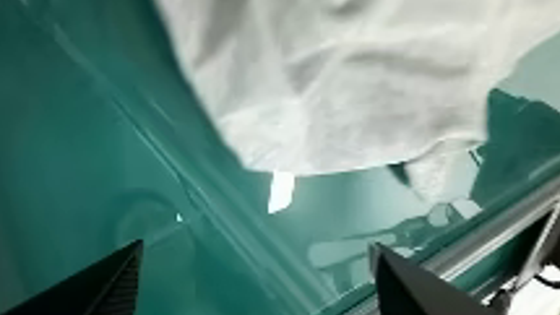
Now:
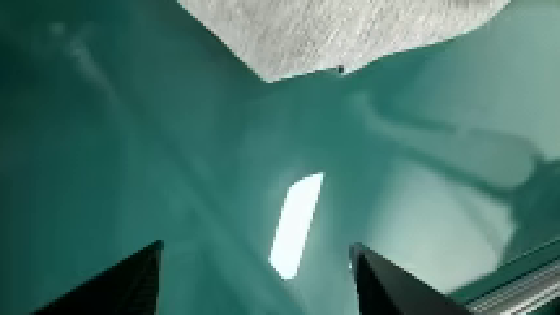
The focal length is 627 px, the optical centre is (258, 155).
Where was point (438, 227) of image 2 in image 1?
[391, 219]
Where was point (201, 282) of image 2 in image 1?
[195, 308]
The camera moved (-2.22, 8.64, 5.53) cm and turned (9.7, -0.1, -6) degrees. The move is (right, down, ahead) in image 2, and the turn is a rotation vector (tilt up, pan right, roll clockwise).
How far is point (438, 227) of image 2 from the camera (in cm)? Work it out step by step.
Same point in image 1: (391, 219)
Lens distortion: small
Without the rotation = (391, 219) rotated by (-9.7, 0.1, 6) degrees = (383, 343)
Parallax in y = 343 − 227 = 116 px
Pixels from centre = 343 − 155 = 188 px
Depth = (focal length × move down − pixels from centre × move ahead) / parallax = (627 × 8.64 − 188 × 5.53) / 116 = (5417.28 − 1039.64) / 116 = 4377.64 / 116 = 37.7 cm
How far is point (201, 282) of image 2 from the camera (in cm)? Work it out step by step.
Same point in image 1: (195, 308)
Lens distortion: small
Without the rotation = (195, 308) rotated by (-9.7, 0.1, 6) degrees = (170, 418)
Parallax in y = 418 − 282 = 136 px
Pixels from centre = 418 − 155 = 263 px
Depth = (focal length × move down − pixels from centre × move ahead) / parallax = (627 × 8.64 − 263 × 5.53) / 136 = (5417.28 − 1454.39) / 136 = 3962.89 / 136 = 29.1 cm
